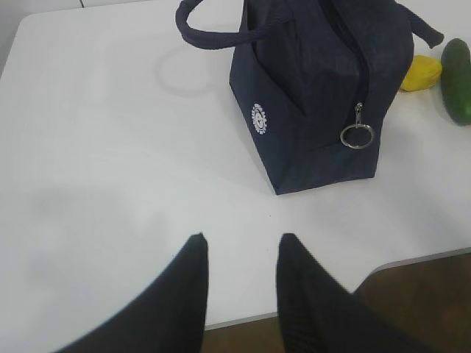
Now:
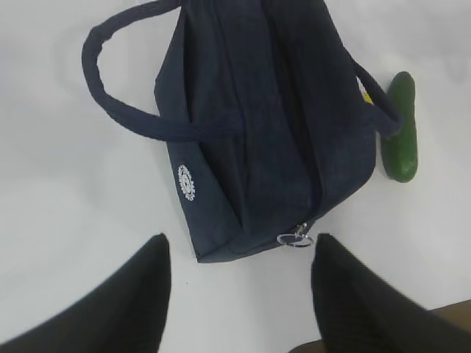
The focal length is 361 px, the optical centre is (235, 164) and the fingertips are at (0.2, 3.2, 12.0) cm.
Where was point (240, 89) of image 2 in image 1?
out of view
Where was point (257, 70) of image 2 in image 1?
out of view
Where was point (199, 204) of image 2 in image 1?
[270, 131]
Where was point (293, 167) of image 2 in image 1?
[338, 46]
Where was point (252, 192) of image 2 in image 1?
[306, 64]
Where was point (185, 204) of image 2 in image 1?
[259, 142]
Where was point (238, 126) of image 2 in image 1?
[288, 15]
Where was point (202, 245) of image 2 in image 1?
[276, 174]
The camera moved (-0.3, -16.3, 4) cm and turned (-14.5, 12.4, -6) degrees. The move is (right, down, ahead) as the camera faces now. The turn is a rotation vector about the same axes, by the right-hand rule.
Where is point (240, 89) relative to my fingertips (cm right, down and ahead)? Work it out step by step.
Same point in image 1: out of view, so can't triangulate
Depth by eye ≈ 22.8 cm
Right of the camera = (x - centre x) × depth / focal length = (240 - 235) × 22.8 / 361 = 0.3 cm
Down from the camera = (y - centre y) × depth / focal length = (89 - 164) × 22.8 / 361 = -4.7 cm
From the fingertips = (right, down, depth) - fingertips = (0.3, -4.7, 22.8) - (0.2, 3.2, 12.0) = (0.1, -7.9, 10.8) cm
Would the fingertips close on that exact spot? no
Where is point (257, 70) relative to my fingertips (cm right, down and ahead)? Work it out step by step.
Same point in image 1: out of view, so can't triangulate
Depth by eye ≈ 24.2 cm
Right of the camera = (x - centre x) × depth / focal length = (257 - 235) × 24.2 / 361 = 1.5 cm
Down from the camera = (y - centre y) × depth / focal length = (70 - 164) × 24.2 / 361 = -6.3 cm
From the fingertips = (right, down, depth) - fingertips = (1.5, -6.3, 24.2) - (0.2, 3.2, 12.0) = (1.3, -9.5, 12.2) cm
Would the fingertips close on that exact spot? no
